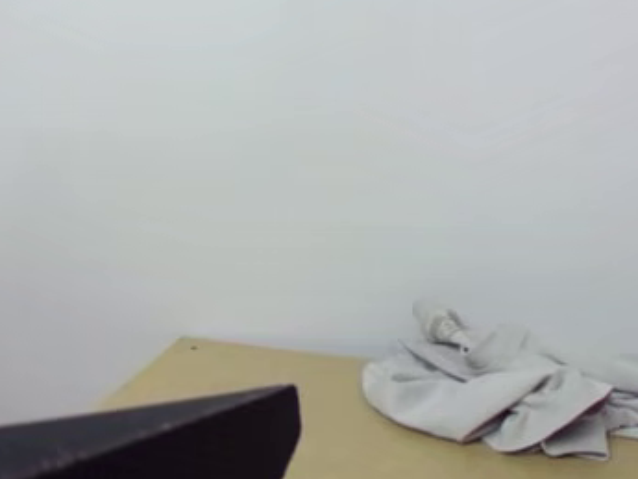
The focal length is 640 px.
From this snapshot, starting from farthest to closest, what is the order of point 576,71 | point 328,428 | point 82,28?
point 82,28, point 576,71, point 328,428

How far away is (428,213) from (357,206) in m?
0.061

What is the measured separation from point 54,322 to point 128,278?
11.1cm

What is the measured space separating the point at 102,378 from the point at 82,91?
0.931 feet

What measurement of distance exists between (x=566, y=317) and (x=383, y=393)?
195 mm

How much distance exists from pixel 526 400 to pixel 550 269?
15.9 centimetres

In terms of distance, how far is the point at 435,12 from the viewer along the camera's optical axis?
1.688 feet

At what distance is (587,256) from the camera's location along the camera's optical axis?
528 millimetres

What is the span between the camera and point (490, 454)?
1.326 feet

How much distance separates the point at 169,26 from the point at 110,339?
305mm

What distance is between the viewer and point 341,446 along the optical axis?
418mm

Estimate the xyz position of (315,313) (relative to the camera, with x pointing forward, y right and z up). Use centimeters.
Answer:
(58.1, -0.4, -6.7)

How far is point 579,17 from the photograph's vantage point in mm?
493

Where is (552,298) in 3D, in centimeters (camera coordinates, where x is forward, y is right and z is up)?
(54.1, 20.5, -5.4)

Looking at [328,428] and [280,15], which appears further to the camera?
[280,15]

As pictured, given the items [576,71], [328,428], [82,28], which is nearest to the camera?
[328,428]

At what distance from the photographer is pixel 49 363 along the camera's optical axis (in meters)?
0.644

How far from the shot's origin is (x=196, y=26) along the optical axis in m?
0.553

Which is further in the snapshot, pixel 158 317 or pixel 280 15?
pixel 158 317

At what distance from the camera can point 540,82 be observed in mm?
509

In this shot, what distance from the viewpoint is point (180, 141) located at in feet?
1.882

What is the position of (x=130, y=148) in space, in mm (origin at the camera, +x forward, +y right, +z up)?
(584, -181, 83)

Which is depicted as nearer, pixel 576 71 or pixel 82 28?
pixel 576 71
